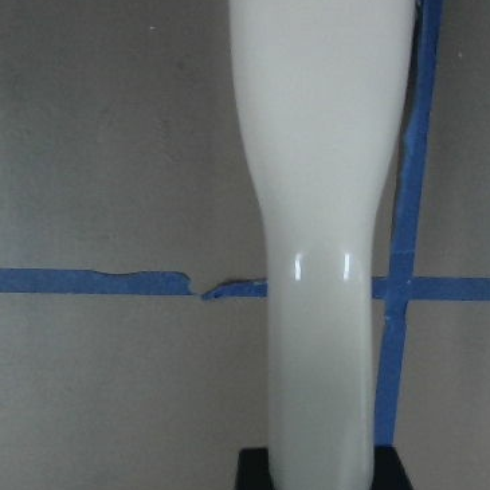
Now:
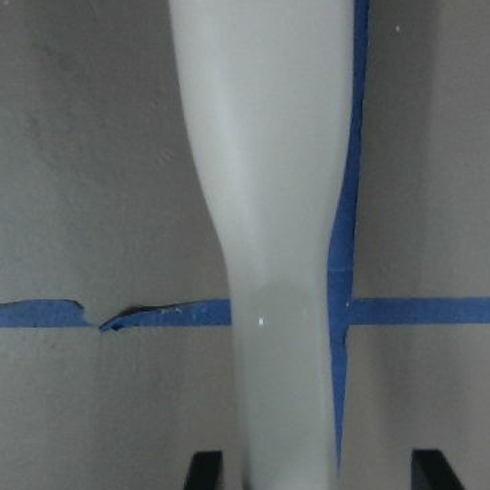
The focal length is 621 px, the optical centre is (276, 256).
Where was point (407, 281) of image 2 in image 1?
[459, 263]
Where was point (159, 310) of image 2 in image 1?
[252, 282]
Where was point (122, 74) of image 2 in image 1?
hidden
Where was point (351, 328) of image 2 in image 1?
[410, 302]
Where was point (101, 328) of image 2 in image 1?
[203, 296]
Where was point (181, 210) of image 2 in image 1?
hidden
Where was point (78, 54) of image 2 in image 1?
[204, 70]
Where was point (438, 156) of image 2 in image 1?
[488, 158]
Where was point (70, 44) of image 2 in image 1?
[198, 62]
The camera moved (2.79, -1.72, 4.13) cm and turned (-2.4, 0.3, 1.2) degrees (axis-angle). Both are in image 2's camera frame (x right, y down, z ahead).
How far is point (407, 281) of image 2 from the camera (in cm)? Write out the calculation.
In image 1: (459, 263)
Lens distortion: small
Without the rotation = (459, 263) rotated by (2.4, -0.3, -1.2) degrees = (455, 233)
Disparity in x = 455 − 407 = 48 px
Pixels from centre = 455 − 276 = 179 px
Depth = (focal length × move right − pixels from centre × move ahead) ÷ disparity = (621 × 2.79 − 179 × 4.13) ÷ 48 = (1732.59 − 739.27) ÷ 48 = 993.32 ÷ 48 = 20.7 cm
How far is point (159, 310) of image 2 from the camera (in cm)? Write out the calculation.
In image 1: (252, 282)
Lens distortion: small
Without the rotation = (252, 282) rotated by (2.4, -0.3, -1.2) degrees = (249, 257)
Disparity in x = 249 − 159 = 90 px
Pixels from centre = 249 − 276 = -27 px
Depth = (focal length × move right − pixels from centre × move ahead) ÷ disparity = (621 × 2.79 − (-27) × 4.13) ÷ 90 = (1732.59 − (-111.51)) ÷ 90 = 1844.1 ÷ 90 = 20.5 cm
